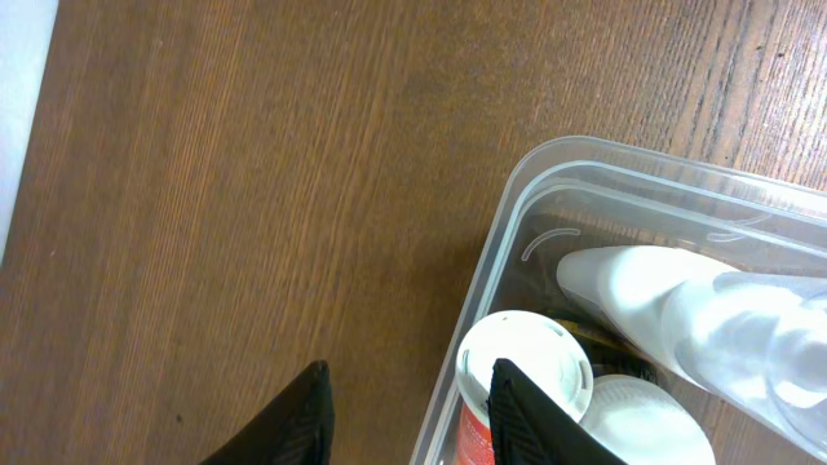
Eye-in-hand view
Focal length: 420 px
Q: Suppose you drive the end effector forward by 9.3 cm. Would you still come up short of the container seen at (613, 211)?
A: Yes
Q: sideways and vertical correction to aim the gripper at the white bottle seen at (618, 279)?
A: 5.6 cm to the right / 1.1 cm up
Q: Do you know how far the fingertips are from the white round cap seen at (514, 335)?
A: 3.4 cm
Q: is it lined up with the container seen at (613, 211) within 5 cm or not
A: No
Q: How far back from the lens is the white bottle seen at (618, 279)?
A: 11.4 cm
